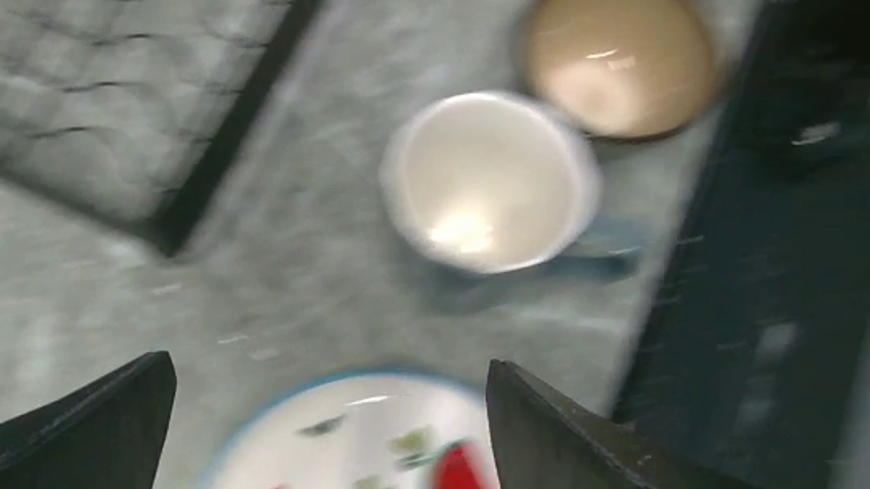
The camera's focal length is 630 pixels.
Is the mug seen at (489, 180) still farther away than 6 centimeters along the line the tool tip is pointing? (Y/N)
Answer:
Y
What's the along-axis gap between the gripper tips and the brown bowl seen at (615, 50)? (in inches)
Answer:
The brown bowl seen at (615, 50): 11.2 inches.
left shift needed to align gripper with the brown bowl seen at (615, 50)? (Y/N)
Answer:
N
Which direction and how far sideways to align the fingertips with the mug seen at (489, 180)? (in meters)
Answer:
Roughly 0.069 meters to the right for the mug seen at (489, 180).
